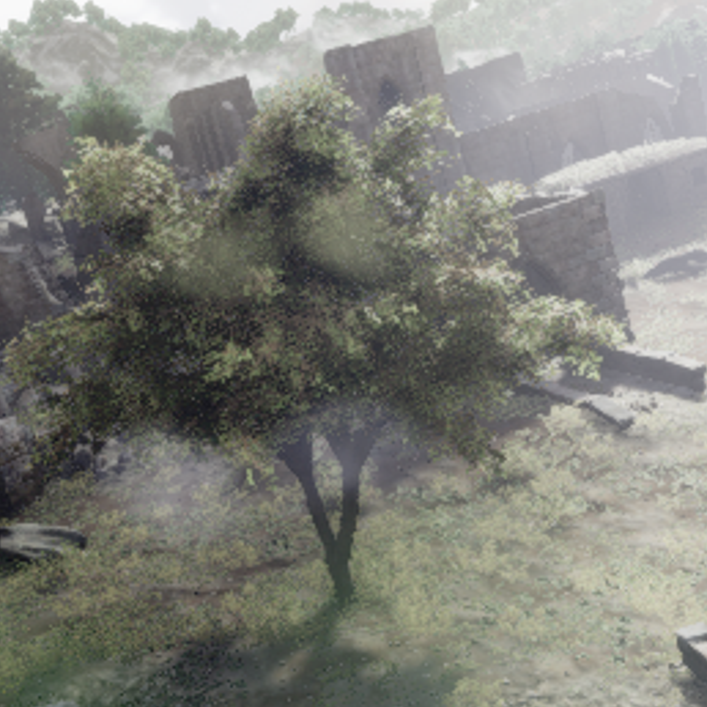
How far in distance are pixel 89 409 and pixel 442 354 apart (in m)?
6.64

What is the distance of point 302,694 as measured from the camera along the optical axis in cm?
1460

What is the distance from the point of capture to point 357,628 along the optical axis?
54.2 ft

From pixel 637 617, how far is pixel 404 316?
6933 millimetres

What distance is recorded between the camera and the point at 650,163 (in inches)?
1704

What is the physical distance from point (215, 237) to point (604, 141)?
136 feet

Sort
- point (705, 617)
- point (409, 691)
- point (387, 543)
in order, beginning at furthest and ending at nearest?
1. point (387, 543)
2. point (705, 617)
3. point (409, 691)

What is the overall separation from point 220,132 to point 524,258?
32054 millimetres

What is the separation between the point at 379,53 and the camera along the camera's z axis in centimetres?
4671

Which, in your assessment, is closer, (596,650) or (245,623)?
(596,650)

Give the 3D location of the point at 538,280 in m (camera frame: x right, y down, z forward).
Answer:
(6.64, -2.70, 33.09)

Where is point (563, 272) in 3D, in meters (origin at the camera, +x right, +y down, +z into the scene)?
(6.45, -2.57, 28.37)

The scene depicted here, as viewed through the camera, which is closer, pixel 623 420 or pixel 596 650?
pixel 596 650

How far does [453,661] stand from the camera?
15047mm

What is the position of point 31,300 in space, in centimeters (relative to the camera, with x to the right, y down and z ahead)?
(-1545, -256, 4040)

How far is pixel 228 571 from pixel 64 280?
116ft

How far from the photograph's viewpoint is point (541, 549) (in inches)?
739

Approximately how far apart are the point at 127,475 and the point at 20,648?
899cm

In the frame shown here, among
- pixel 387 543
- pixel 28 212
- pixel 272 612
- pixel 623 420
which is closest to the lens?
pixel 272 612

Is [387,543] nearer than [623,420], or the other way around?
[387,543]

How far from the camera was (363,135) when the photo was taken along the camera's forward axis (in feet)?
153

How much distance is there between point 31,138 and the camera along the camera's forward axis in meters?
62.7

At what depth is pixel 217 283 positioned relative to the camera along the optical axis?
594 inches
